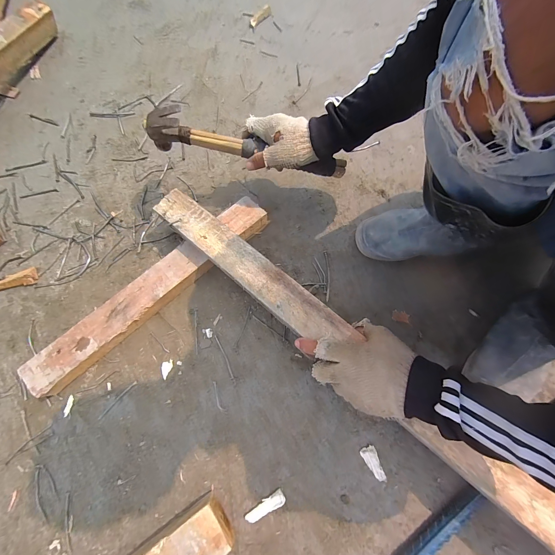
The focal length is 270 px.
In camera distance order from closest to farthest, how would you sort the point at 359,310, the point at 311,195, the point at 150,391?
the point at 150,391 < the point at 359,310 < the point at 311,195

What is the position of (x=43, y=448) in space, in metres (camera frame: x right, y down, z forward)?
(-0.356, 0.261, 0.412)

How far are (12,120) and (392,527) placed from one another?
3.525 feet

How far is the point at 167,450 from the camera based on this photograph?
41.5 centimetres

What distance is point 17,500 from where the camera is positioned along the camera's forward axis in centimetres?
39.2

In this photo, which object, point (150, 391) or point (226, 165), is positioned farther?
point (226, 165)

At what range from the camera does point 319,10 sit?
772mm

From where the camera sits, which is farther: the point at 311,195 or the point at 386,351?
the point at 311,195

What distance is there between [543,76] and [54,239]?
683 mm

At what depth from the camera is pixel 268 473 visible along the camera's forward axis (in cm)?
41.0

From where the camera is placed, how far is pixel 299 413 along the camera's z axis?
43.8 centimetres

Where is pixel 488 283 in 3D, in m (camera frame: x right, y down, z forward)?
(0.406, 0.012, 0.520)

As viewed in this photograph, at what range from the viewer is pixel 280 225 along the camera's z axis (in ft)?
1.779

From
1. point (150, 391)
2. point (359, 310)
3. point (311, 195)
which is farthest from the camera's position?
point (311, 195)

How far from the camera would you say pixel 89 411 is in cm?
42.7

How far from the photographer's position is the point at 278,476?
16.11 inches

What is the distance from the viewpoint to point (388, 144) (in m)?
0.626

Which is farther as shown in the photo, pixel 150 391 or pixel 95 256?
pixel 95 256

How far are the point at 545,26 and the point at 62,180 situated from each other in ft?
2.364

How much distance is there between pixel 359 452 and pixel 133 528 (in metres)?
0.345

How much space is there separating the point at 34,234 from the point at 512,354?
0.868m

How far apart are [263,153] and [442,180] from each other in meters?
0.263

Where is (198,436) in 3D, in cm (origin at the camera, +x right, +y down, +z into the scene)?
(-12.5, 24.9, 42.4)
